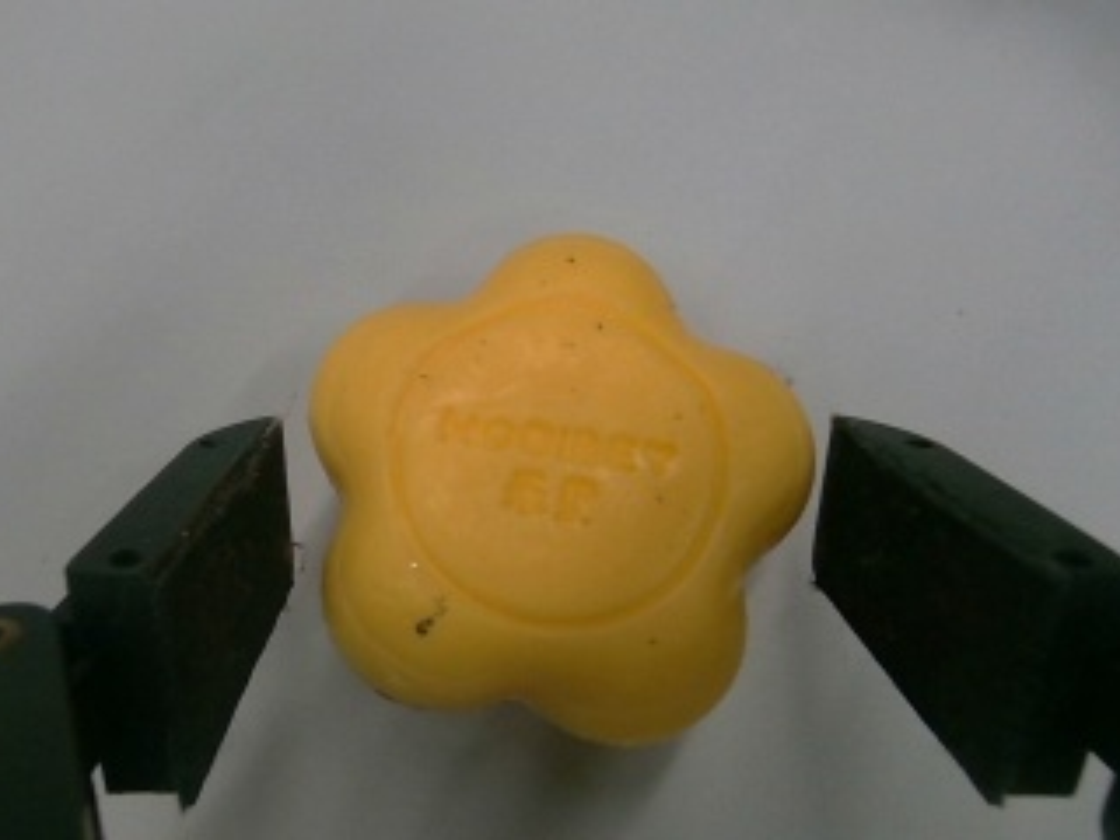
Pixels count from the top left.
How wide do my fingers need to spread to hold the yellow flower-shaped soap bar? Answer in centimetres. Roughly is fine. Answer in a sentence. The yellow flower-shaped soap bar is roughly 6 cm across.
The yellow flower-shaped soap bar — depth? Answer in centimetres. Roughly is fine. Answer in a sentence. The yellow flower-shaped soap bar sits 9 cm from the camera.
